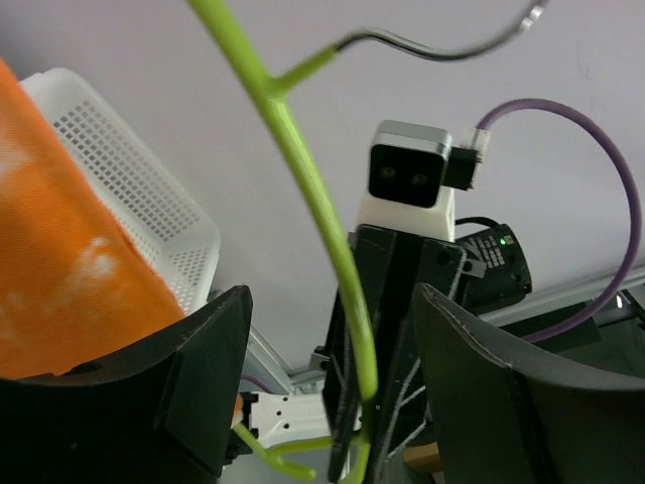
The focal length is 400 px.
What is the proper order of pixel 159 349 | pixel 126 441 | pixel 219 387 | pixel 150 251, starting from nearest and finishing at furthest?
pixel 126 441 → pixel 159 349 → pixel 219 387 → pixel 150 251

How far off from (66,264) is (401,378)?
5.65 inches

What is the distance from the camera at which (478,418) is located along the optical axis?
0.08 m

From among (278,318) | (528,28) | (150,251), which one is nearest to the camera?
(528,28)

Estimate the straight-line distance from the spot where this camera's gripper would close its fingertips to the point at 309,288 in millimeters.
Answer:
657

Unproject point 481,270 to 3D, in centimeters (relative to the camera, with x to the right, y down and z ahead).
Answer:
(8.6, 1.6, 22.1)

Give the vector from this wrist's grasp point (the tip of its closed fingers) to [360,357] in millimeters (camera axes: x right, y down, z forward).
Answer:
(12, 26, 6)

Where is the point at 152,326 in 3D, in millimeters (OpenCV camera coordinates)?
(-76, 36, 170)

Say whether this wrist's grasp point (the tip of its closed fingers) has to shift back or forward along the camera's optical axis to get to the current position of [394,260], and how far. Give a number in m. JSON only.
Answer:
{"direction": "forward", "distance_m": 0.066}

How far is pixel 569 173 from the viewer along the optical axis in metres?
0.63

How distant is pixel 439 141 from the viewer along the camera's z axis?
0.685 ft

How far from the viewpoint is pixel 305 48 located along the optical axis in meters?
0.56

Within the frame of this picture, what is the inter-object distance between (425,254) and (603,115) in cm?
54.7

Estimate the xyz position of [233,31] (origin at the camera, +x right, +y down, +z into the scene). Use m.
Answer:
(-0.025, -0.057, 0.105)

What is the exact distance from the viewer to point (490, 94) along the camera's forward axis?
1.870ft

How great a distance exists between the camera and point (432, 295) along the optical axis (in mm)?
126

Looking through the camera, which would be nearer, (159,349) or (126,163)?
(159,349)

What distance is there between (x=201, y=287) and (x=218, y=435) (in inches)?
21.17

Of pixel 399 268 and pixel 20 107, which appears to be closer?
pixel 20 107

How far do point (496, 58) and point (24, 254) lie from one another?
23.28 inches

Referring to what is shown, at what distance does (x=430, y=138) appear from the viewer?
0.692 ft

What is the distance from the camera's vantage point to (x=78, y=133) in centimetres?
58.4

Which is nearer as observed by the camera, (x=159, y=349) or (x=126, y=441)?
(x=126, y=441)

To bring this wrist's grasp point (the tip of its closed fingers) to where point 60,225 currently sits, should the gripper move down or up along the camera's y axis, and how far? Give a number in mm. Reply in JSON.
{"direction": "up", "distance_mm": 25}

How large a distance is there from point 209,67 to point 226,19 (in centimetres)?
53.7

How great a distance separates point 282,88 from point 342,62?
0.50 metres

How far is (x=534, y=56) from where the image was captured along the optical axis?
53.9 centimetres
